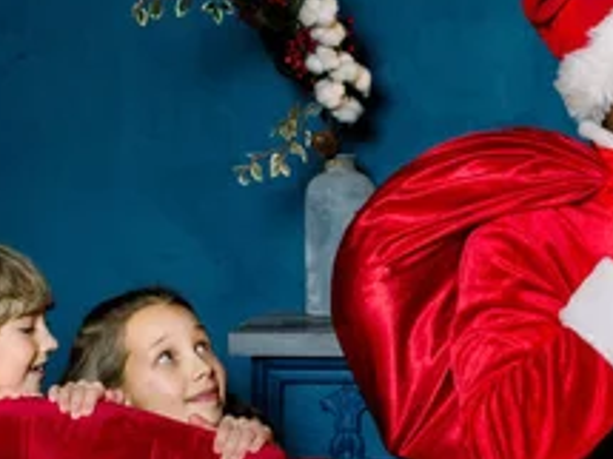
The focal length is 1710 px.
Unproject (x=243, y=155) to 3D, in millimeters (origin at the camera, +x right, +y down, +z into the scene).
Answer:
(-116, -138, 3231)

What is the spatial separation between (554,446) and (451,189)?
0.39 metres

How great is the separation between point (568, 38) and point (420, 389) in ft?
1.87

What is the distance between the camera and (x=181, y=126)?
10.7 feet

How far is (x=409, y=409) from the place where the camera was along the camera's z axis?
7.05ft

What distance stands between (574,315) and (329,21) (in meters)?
1.08

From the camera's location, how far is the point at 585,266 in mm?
2249

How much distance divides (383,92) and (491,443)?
4.04ft

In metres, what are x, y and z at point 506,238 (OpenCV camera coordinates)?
(0.26, 0.01, 2.24)

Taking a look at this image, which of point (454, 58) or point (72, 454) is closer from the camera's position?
point (72, 454)

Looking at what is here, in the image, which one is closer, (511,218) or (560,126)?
(511,218)

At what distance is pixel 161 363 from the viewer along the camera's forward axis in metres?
2.45

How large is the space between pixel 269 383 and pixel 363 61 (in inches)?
26.3

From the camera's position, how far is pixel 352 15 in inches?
126

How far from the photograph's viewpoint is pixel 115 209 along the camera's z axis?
3.26 meters

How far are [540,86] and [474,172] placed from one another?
0.92 m

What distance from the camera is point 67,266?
129 inches

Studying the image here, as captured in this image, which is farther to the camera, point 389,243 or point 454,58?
point 454,58

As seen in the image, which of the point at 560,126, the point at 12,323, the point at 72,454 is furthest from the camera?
the point at 560,126

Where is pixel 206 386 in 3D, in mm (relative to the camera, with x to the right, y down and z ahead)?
(-141, 223, 2443)

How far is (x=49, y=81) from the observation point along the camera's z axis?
3.28 m

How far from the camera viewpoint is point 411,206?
226 centimetres

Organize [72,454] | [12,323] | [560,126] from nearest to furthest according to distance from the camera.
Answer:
[72,454]
[12,323]
[560,126]
